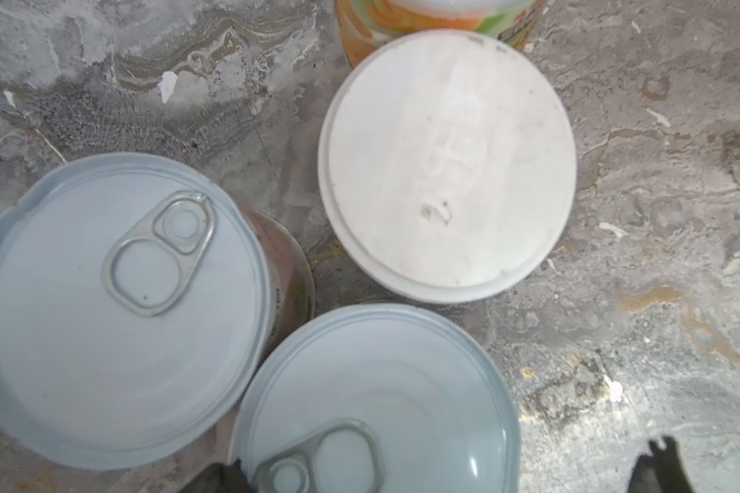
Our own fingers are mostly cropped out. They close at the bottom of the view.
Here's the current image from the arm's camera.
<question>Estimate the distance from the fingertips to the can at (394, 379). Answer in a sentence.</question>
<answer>Measured at the fingertips, my distance to the can at (394, 379) is 2.5 cm.</answer>
